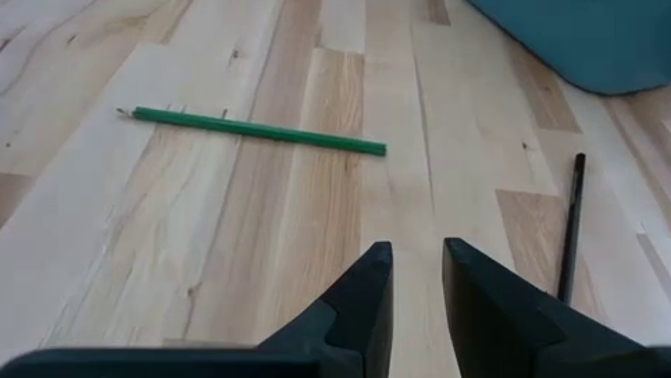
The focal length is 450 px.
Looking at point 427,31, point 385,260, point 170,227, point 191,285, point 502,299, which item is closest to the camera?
point 502,299

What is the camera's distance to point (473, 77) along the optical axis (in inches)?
15.18

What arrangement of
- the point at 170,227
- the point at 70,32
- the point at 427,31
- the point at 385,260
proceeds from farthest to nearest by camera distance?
the point at 427,31 → the point at 70,32 → the point at 170,227 → the point at 385,260

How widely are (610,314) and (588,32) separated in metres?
0.24

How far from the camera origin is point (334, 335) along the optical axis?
0.203 ft

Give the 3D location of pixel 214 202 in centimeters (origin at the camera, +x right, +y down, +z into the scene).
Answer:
(-6.7, 0.7, 25.9)

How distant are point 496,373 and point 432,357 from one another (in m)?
0.15

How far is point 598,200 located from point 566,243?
2.28 inches

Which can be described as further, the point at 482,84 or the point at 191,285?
the point at 482,84

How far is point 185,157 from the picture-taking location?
280 millimetres

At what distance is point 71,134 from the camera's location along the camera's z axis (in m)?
0.28

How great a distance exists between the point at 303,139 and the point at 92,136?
127 millimetres

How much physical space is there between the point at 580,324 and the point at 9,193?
27.7cm

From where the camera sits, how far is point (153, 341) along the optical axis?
202mm

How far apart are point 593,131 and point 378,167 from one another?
0.639 feet

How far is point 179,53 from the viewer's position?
14.03 inches

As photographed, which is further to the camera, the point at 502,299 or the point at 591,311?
the point at 591,311

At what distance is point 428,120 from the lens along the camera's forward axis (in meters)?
0.33

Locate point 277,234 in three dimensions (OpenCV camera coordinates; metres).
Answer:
(-0.031, 0.024, 0.248)

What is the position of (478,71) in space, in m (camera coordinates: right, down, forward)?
(0.129, -0.105, 0.392)

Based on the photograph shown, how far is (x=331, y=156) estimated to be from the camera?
11.60 inches

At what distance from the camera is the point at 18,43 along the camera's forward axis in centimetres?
33.9

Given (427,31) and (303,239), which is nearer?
(303,239)
